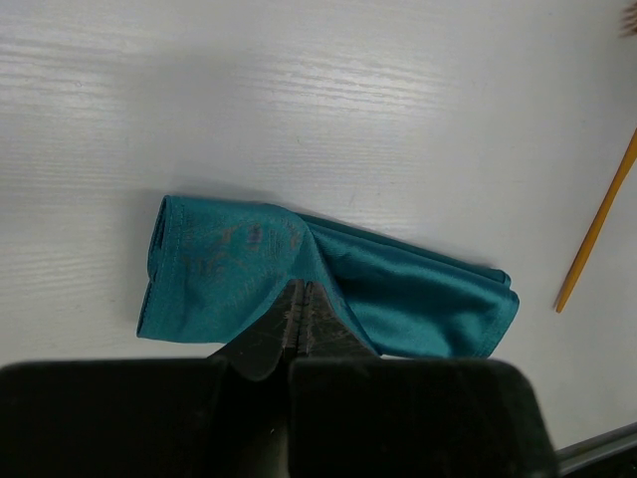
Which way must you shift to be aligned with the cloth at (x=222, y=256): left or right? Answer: left
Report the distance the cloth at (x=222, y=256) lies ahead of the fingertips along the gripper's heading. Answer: 36mm
